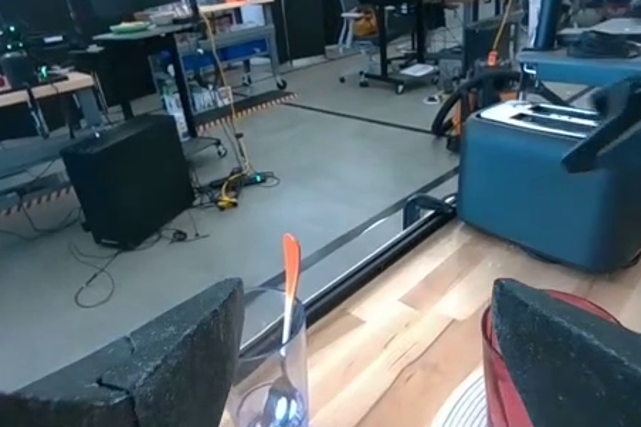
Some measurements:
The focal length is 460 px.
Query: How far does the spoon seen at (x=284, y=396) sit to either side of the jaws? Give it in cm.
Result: Left 4.5 cm.
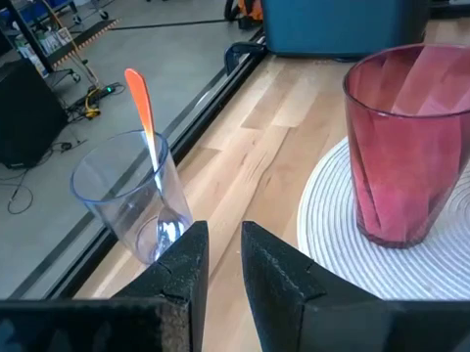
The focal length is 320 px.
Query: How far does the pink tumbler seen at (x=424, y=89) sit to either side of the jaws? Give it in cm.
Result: Right 16.1 cm.
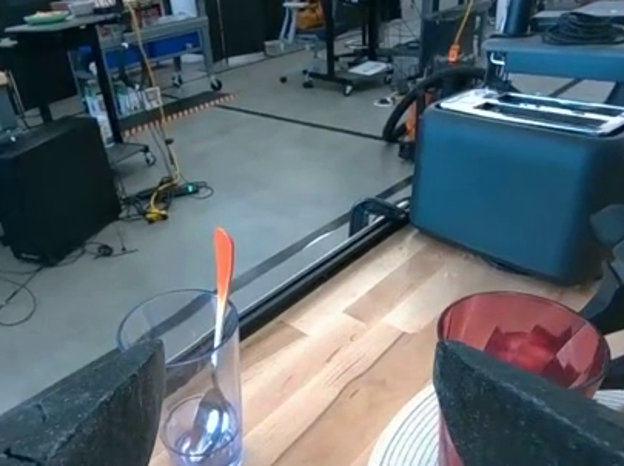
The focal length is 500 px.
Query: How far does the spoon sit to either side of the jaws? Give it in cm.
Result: Left 4.1 cm.
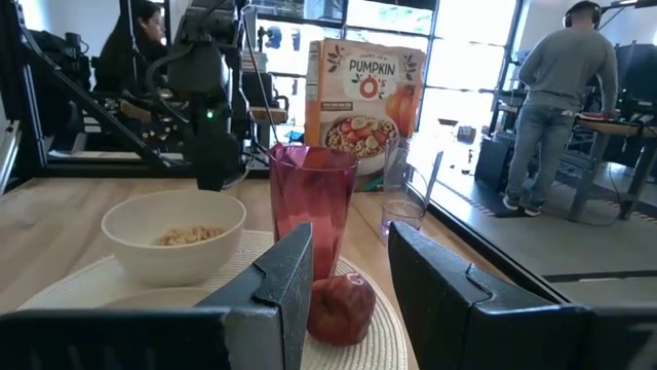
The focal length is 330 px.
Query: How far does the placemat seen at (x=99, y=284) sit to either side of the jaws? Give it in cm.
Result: Left 19.8 cm.
